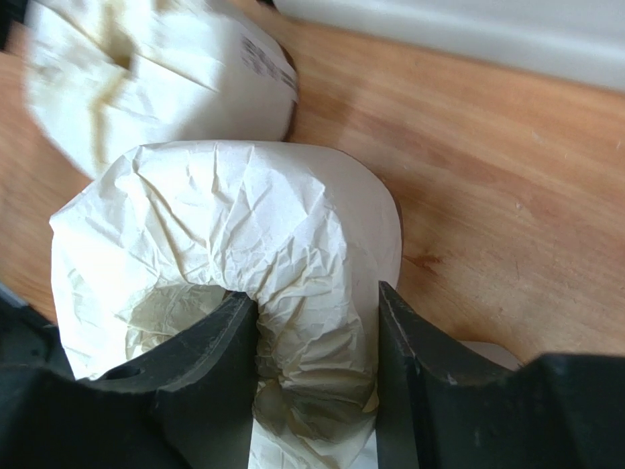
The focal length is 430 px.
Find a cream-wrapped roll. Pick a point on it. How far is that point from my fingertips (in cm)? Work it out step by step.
Where the fingertips would meet: at (311, 290), depth ≈ 14.9 cm
Cream-wrapped roll: at (155, 71), depth ≈ 19.1 cm
Forward = object depth - fingertip depth = 19.1 - 14.9 = 4.2 cm
Right of the fingertips ≈ -6.9 cm
Down from the fingertips ≈ -9.2 cm
Total distance = sqrt(forward^2 + right^2 + down^2) = sqrt(4.2^2 + (-6.9)^2 + (-9.2)^2) = 12.2 cm
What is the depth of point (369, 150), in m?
0.279
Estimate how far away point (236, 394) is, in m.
0.097
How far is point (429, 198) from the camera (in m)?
0.268
